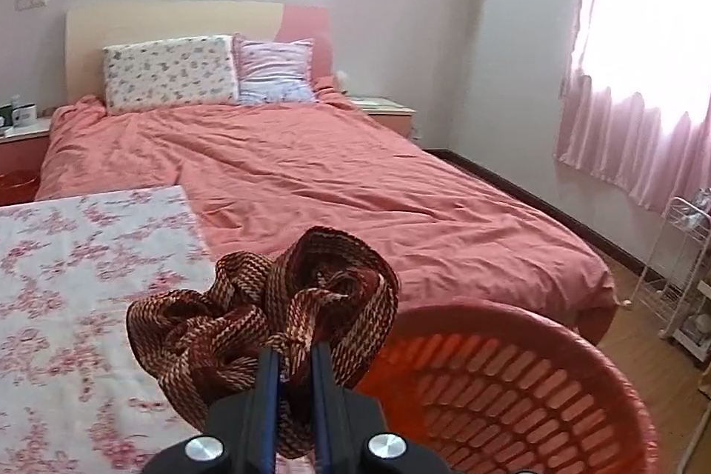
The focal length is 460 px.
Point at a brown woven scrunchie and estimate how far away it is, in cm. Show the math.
Pixel: (269, 316)
Endpoints: (189, 423), (328, 226)
Span in the image = √((328 − 189)² + (423 − 226)²) = 241 px
True span ≈ 7.6 cm
Distance = focal length × true span ÷ span in the image = 460 × 7.6 ÷ 241 = 14.5 cm
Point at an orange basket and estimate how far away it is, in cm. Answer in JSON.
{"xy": [534, 398], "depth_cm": 38.2}
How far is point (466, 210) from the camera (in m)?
1.22
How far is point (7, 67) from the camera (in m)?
1.92
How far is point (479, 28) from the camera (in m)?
2.72
